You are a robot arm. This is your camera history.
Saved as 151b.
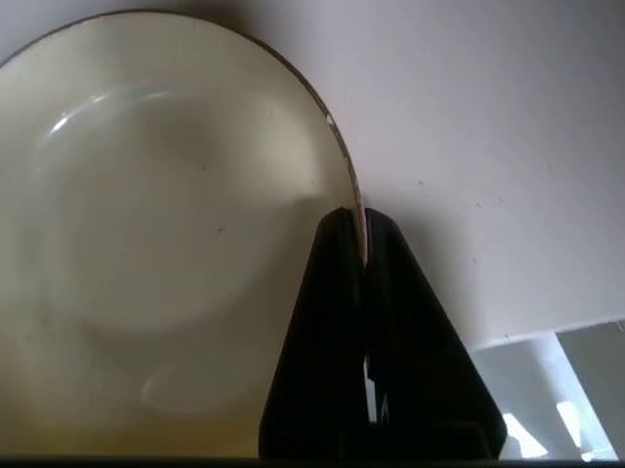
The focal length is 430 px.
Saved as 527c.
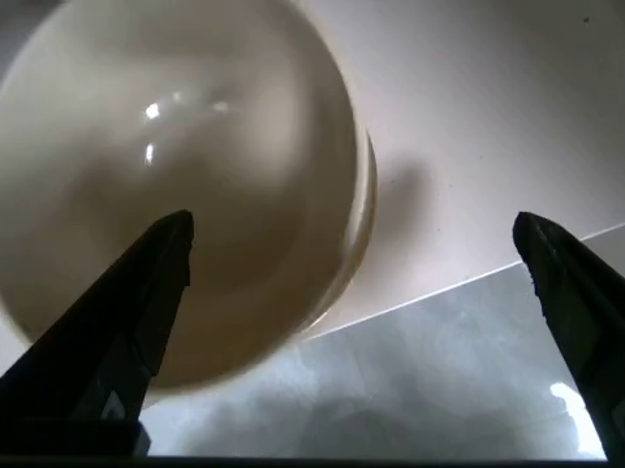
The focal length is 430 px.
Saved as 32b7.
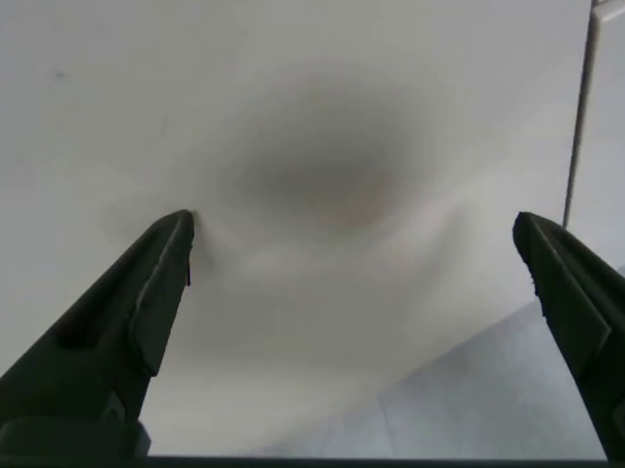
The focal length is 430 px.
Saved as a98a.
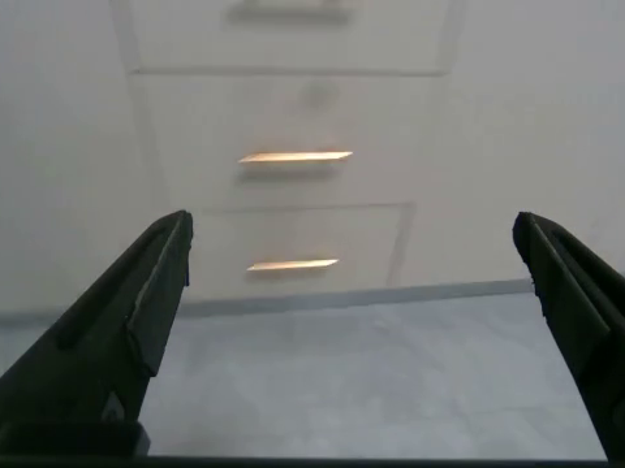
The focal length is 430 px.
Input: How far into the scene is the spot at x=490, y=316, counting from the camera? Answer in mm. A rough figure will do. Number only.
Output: 919
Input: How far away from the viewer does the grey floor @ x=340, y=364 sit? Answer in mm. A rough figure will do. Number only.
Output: 823
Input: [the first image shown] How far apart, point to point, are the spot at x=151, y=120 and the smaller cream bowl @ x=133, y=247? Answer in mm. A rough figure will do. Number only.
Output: 45
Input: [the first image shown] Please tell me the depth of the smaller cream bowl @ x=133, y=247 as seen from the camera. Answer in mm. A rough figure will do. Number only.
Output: 150
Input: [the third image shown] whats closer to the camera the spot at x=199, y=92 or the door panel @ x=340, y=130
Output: spot at x=199, y=92
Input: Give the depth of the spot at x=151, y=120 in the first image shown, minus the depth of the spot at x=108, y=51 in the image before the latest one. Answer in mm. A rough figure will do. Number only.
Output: 24
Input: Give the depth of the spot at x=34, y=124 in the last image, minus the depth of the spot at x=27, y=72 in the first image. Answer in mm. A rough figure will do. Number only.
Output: 456
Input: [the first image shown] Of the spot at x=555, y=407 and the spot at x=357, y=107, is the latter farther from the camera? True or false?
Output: False.
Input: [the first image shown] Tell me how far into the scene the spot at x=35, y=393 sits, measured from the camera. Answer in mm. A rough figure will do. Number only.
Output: 137
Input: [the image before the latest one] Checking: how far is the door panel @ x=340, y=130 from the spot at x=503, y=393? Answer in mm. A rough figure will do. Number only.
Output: 552
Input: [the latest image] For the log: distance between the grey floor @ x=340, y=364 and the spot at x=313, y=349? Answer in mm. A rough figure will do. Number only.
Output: 63
